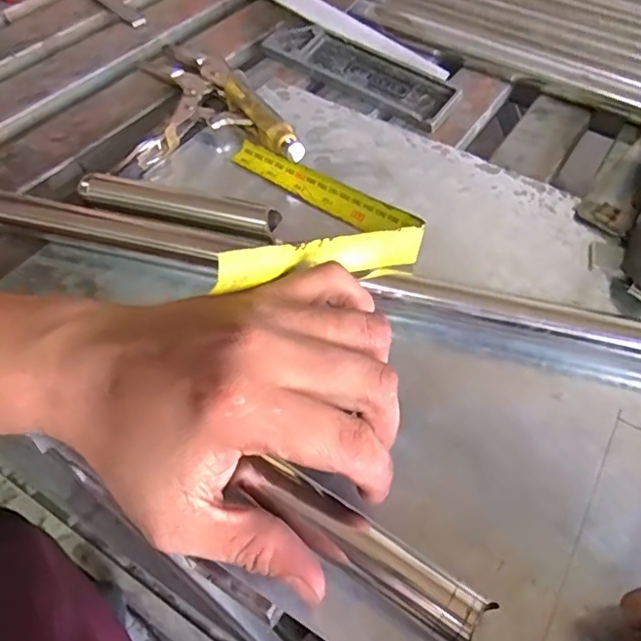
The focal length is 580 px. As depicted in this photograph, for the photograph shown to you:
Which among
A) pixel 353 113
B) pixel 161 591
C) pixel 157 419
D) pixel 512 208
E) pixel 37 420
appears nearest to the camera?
pixel 157 419

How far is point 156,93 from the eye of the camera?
478 mm

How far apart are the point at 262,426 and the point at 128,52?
1.435 feet

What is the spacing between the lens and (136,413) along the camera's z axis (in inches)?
8.86

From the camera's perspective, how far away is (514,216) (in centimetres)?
40.0

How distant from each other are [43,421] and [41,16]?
471 millimetres

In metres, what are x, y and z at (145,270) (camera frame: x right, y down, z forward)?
(-0.112, -0.032, 0.367)

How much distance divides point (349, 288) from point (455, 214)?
16.9 cm

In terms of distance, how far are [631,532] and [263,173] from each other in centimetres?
32.0

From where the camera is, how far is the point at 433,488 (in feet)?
0.93

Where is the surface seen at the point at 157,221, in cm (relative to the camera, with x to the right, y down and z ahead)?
(-10.6, -6.4, 37.5)

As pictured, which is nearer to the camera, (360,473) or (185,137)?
(360,473)

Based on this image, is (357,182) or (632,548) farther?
(357,182)

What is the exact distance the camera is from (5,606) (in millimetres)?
514

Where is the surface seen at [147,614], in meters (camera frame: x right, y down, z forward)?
(-0.303, 0.513, 1.009)

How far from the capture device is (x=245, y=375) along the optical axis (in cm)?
21.0

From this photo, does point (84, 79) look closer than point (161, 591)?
Yes

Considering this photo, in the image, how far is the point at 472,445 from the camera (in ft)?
0.98

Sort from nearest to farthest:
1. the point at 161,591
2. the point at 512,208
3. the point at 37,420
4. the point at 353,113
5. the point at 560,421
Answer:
the point at 37,420
the point at 560,421
the point at 512,208
the point at 353,113
the point at 161,591

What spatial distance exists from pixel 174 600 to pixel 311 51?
0.92 meters

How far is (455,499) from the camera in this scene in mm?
281

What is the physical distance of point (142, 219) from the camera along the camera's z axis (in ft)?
1.23

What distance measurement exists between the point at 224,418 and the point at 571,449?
0.19 meters
